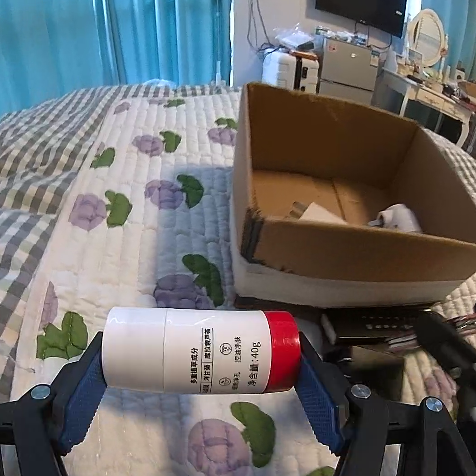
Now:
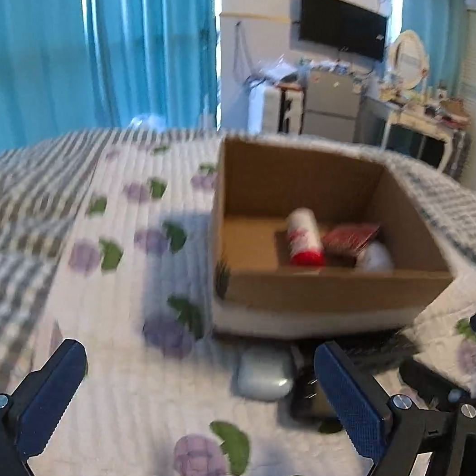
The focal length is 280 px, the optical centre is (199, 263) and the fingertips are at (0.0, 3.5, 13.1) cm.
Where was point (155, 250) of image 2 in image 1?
[168, 205]
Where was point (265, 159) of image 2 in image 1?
[294, 110]
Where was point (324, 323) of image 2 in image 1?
[358, 293]
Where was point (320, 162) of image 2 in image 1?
[352, 117]
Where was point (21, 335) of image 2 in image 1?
[8, 300]
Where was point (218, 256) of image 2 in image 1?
[247, 203]
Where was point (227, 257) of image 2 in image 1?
[258, 205]
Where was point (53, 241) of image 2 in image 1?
[53, 195]
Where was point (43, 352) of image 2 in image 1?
[33, 319]
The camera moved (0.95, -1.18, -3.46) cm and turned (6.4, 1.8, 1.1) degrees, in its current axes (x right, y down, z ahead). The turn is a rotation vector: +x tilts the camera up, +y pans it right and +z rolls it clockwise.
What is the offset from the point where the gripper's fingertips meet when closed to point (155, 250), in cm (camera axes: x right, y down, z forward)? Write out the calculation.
In image 1: (168, 205)
Lens distortion: too large to triangulate
Estimated depth ~ 30.3 cm
Right of the camera = (x - centre x) * depth / focal length = (155 - 199) * 30.3 / 280 = -4.8 cm
Down from the camera = (y - centre y) * depth / focal length = (250 - 263) * 30.3 / 280 = -1.4 cm
From the fingertips = (right, down, depth) - fingertips = (-4.8, -1.4, 30.3) - (0.0, 3.5, 13.1) = (-4.8, -4.9, 17.2) cm
Between the fingers? no
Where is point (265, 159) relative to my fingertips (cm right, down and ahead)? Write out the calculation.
In image 1: (294, 110)
Lens distortion: too large to triangulate
Estimated depth ~ 29.8 cm
Right of the camera ~ 7.7 cm
Down from the camera ~ -11.9 cm
From the fingertips = (right, down, depth) - fingertips = (7.7, -11.9, 29.8) - (0.0, 3.5, 13.1) = (7.7, -15.4, 16.7) cm
Between the fingers? no
